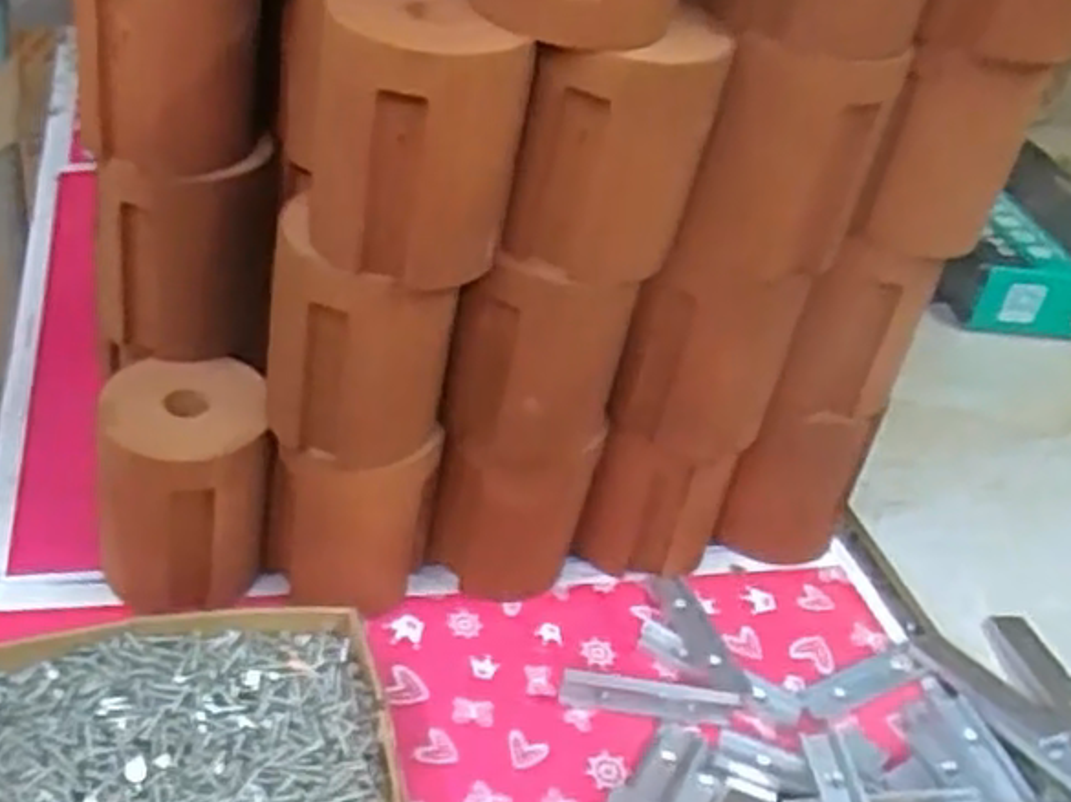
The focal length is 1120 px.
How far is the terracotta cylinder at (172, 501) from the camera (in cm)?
53.8
